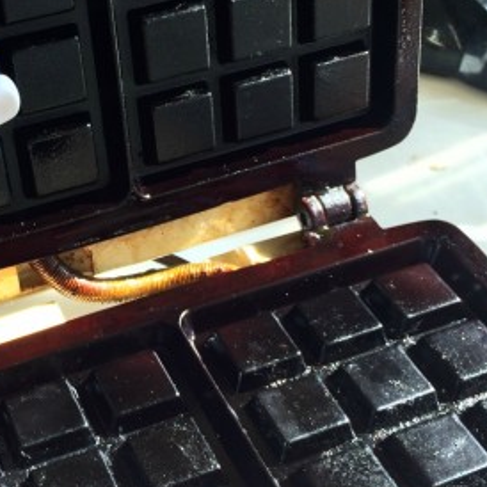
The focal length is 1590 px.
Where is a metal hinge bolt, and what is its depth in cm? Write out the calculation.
Location: (331, 210)
Endpoints: (301, 224), (363, 194)
Span in the image = sqrt((363 - 301)^2 + (224 - 194)^2) = 69 px
True span ≈ 2.6 cm
Distance from the camera = focal length * true span / span in the image = 1590 * 2.6 / 69 = 59.9 cm
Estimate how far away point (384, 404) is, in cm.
54.2
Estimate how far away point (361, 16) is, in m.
0.559
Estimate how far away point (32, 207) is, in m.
0.555
